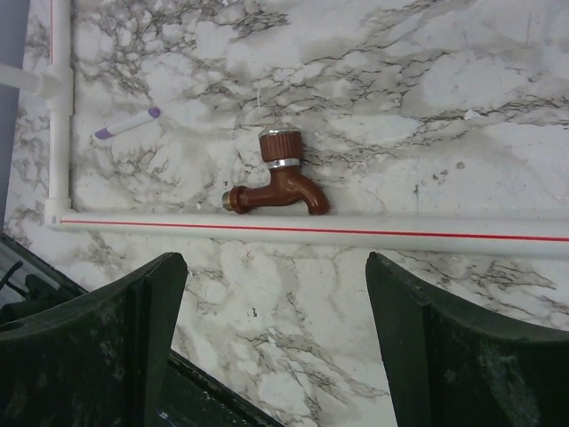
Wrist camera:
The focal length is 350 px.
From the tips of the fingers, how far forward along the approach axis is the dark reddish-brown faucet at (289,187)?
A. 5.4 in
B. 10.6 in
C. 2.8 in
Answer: A
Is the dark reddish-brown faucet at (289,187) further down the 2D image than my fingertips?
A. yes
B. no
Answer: B
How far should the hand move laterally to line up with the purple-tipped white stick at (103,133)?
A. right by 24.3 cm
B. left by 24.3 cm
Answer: B
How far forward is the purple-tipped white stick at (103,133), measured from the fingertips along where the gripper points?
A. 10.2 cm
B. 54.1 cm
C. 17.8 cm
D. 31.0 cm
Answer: D
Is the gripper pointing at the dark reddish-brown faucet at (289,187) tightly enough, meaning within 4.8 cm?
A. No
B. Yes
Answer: A
